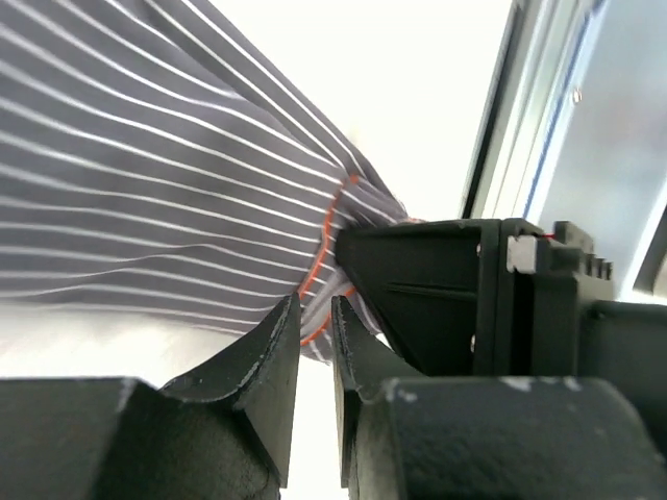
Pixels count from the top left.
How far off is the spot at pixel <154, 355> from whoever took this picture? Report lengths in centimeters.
15.8 centimeters
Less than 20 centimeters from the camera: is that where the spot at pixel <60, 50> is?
Yes
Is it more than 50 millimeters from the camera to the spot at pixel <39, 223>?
Yes
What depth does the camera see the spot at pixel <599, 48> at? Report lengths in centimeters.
32.0 centimeters
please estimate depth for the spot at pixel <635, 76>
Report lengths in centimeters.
38.9 centimeters
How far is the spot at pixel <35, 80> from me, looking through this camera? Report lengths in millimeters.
97 millimeters
